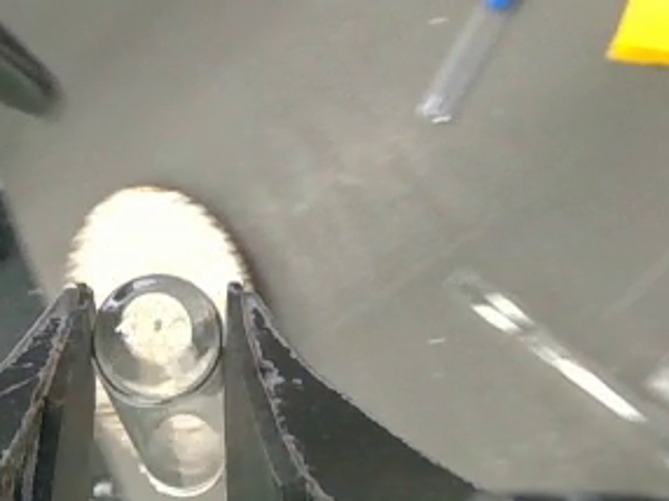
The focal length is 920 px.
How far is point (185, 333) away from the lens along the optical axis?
0.140 metres

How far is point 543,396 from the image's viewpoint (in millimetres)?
435

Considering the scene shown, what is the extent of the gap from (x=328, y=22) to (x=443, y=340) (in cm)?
19.1

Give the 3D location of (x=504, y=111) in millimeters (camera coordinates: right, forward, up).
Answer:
(83, 471, 70)

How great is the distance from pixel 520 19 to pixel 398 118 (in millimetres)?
78

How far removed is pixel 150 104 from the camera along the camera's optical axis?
555 millimetres

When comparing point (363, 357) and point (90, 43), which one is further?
point (90, 43)

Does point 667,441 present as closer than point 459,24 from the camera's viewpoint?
Yes

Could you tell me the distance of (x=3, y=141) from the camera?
59.5cm

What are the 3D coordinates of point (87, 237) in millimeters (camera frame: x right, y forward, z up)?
(-149, 540, 8)

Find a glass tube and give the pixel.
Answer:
[160, 345]

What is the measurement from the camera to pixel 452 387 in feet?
1.480

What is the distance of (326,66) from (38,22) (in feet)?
0.747

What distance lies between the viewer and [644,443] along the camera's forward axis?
417 millimetres

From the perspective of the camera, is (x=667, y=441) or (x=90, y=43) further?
(x=90, y=43)

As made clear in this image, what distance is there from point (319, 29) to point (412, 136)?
3.54 inches

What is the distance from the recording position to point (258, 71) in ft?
1.741

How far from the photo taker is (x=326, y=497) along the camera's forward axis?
7.3 cm
